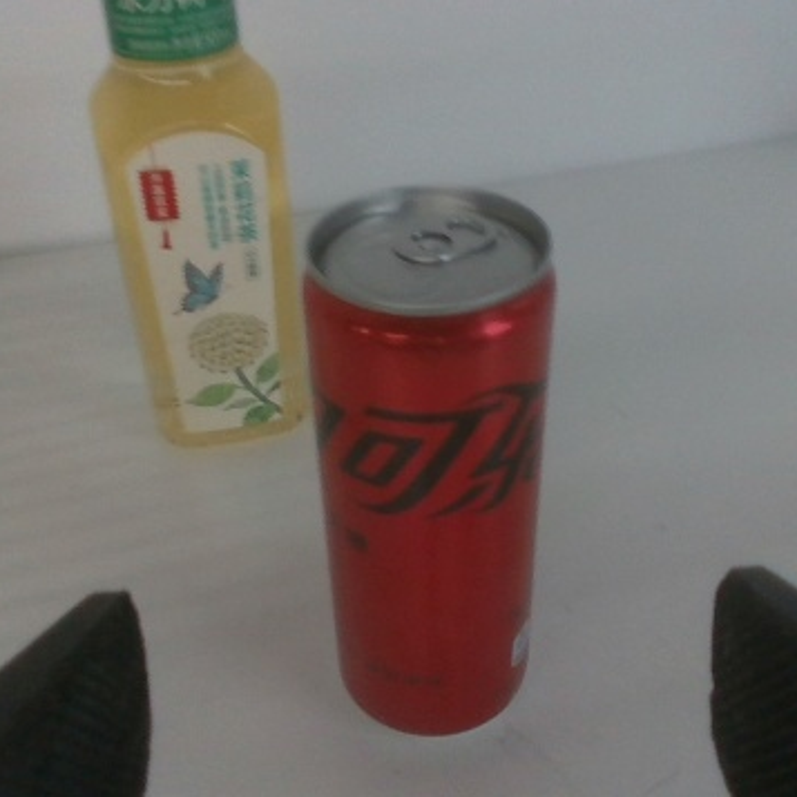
Question: A puck slides from the yellow bottle located at (202, 239) horizontally toward the left border of the image. Will it go over the image's central vertical line?
Answer: no

Question: Which direction, left or right, in the camera's frame, would you tell someone to slide the yellow bottle located at (202, 239) so it sits level with the gripper side to side?
Answer: right

